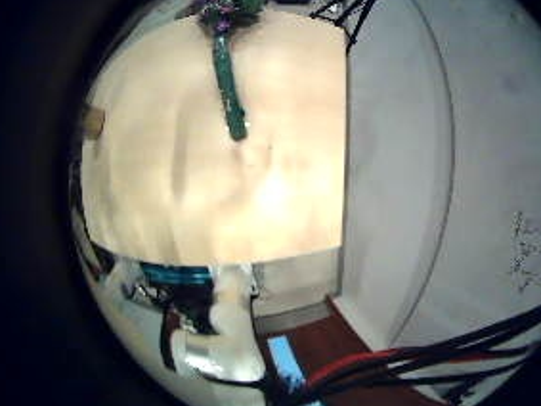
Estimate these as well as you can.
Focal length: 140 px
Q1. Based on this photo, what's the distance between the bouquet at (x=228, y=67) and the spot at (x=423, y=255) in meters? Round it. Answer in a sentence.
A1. It's about 1.04 metres.

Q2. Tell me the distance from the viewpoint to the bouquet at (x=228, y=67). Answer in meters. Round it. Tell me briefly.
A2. Depth: 0.24 metres.

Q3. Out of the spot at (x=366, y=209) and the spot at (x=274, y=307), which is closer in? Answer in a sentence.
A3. The spot at (x=366, y=209) is nearer the lens.

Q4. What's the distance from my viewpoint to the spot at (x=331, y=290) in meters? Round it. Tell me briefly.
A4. Looks like 1.42 metres.

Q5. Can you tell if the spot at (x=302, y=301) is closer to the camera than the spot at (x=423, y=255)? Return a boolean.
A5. false

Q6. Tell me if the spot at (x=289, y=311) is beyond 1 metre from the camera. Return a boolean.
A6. true

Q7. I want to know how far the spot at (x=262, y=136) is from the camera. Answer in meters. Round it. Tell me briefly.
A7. 0.33 metres or so.

